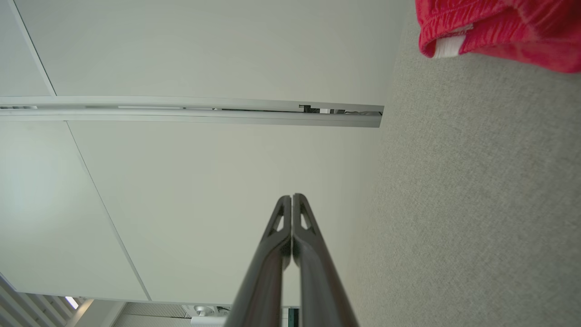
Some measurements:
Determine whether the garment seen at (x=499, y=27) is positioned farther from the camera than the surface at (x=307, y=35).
No.
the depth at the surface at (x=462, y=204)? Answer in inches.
7.2 in.
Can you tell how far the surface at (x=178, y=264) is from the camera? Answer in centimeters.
90.0 cm.
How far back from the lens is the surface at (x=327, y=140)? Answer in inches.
26.3 in.
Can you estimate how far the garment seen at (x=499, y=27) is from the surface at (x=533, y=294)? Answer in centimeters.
15.8 cm.
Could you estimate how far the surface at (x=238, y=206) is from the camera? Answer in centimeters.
78.3 cm.
